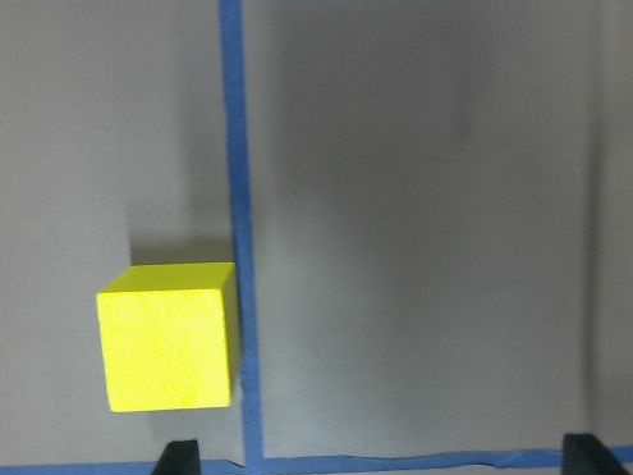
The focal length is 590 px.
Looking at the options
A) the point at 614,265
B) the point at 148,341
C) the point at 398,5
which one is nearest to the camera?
the point at 148,341

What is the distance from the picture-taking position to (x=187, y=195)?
282mm

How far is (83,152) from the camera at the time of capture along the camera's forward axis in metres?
0.278

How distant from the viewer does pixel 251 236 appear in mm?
286

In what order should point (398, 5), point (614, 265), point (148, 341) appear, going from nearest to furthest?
1. point (148, 341)
2. point (398, 5)
3. point (614, 265)

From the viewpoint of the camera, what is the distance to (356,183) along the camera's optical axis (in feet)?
0.928

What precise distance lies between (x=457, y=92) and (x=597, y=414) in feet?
0.597

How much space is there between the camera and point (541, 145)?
282mm

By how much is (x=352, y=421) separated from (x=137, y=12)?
0.728ft

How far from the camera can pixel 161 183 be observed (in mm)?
281

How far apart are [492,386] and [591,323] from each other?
0.059 metres

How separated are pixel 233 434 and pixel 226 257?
92 millimetres

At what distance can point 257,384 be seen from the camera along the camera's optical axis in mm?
300

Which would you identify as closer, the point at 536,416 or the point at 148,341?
the point at 148,341

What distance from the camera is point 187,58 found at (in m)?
0.271

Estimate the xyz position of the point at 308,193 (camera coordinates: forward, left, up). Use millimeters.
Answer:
(283, 4, 21)

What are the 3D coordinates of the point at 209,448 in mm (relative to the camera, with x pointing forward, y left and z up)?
(305, 55, -108)

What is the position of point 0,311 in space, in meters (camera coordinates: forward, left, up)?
(0.290, 0.153, -0.036)

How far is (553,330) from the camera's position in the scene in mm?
298

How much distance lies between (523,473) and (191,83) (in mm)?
260

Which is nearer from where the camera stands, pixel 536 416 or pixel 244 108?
pixel 244 108

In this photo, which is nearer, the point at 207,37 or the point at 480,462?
the point at 207,37

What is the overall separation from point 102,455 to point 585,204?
272 mm
